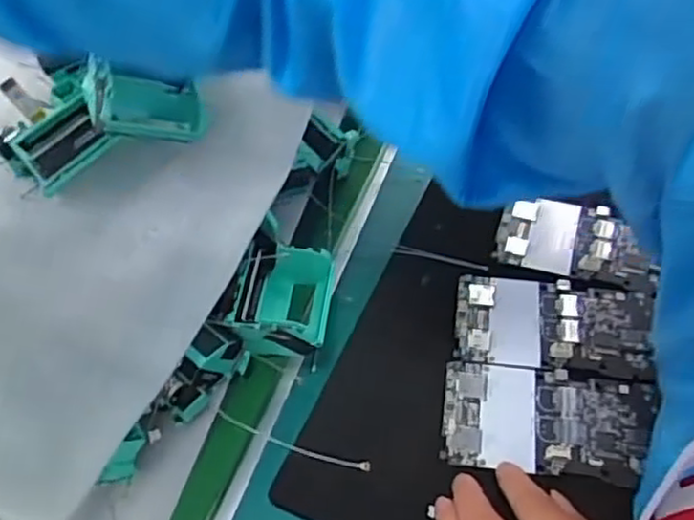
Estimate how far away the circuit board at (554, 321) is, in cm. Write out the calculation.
Edges: (455, 314), (649, 336)
Real size ~ 12.8 cm
Apparent size = sqrt((649 - 455)**2 + (336 - 314)**2) = 195 px
Focal length ~ 710 px
Depth = focal length * real size / apparent size = 710 * 12.8 / 195 = 46.6 cm
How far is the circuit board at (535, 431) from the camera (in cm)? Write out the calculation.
Edges: (443, 410), (650, 436)
Real size ~ 12.5 cm
Apparent size = sqrt((650 - 443)**2 + (436 - 410)**2) = 209 px
Depth = focal length * real size / apparent size = 710 * 12.5 / 209 = 42.5 cm
